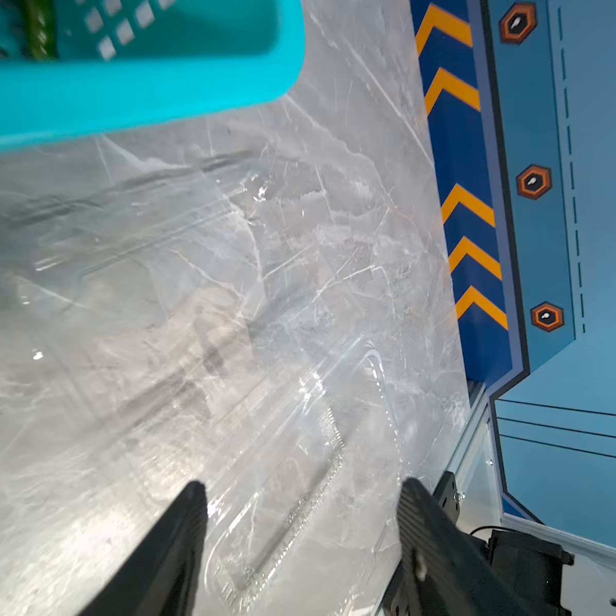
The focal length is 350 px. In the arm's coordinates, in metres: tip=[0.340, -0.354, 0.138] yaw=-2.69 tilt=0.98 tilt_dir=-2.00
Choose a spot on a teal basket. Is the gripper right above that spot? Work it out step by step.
Teal basket: pixel (133, 84)
Where the gripper would land: (126, 425)
Gap right in the picture ~ -0.043 m, ignoring height (the point only appears right of the landing spot because of the viewpoint)
Gap up in the picture ~ 0.097 m
Picture right, in the arm's axes = (cos(yaw), sin(yaw)) = (cos(-2.69), sin(-2.69)) = (-0.900, -0.436)
Picture up, in the arm's axes = (-sin(yaw), cos(yaw)) = (0.436, -0.900)
Move = gap right * picture right + gap up * picture up = -0.043 * (-0.900, -0.436) + 0.097 * (0.436, -0.900) = (0.081, -0.069) m
Goal = tip + move = (0.340, -0.354) + (0.081, -0.069) = (0.421, -0.423) m
Length of the move = sqrt(0.081**2 + (-0.069)**2) = 0.106 m
Lined up (within 0.02 m)? 0.106 >= 0.02, so no
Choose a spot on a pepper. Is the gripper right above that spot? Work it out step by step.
Pepper: pixel (37, 26)
Where the gripper would land: (126, 425)
Gap right in the picture ~ -0.047 m
Gap up in the picture ~ 0.167 m
Picture right, in the arm's axes = (cos(yaw), sin(yaw)) = (cos(-2.69), sin(-2.69)) = (-0.900, -0.436)
Picture up, in the arm's axes = (-sin(yaw), cos(yaw)) = (0.436, -0.900)
Move = gap right * picture right + gap up * picture up = -0.047 * (-0.900, -0.436) + 0.167 * (0.436, -0.900) = (0.115, -0.130) m
Goal = tip + move = (0.340, -0.354) + (0.115, -0.130) = (0.455, -0.484) m
Length of the move = sqrt(0.115**2 + (-0.130)**2) = 0.174 m
Lined up (within 0.02 m)? 0.174 >= 0.02, so no
